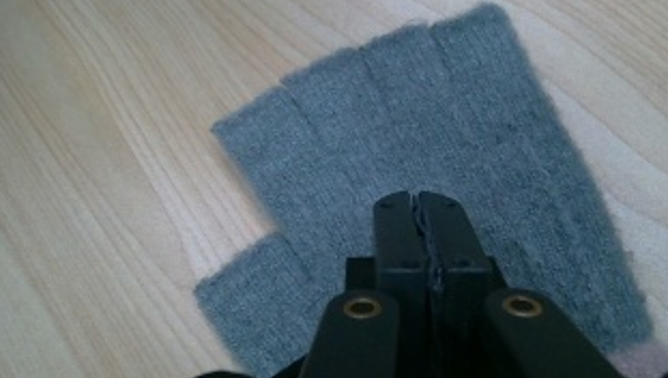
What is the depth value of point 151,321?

13.8 centimetres

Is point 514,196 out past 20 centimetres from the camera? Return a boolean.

false

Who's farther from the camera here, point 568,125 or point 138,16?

point 138,16

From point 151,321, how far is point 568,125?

13.3 centimetres

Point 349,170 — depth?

13.1 centimetres

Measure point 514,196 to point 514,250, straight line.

1.4 centimetres

